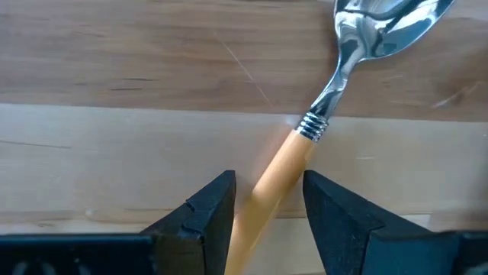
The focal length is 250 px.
[INFO] the spoon L/R of the fingertips: right
[INFO] gripper advance needed to reach the spoon: 0.012 metres
[INFO] the orange-tan handle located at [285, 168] relative to gripper: right by 0.005 metres, up by 0.006 metres, forward by 0.001 metres
[INFO] the spoon vertical displacement from fingertip boresight, wrist camera: up by 0.063 metres
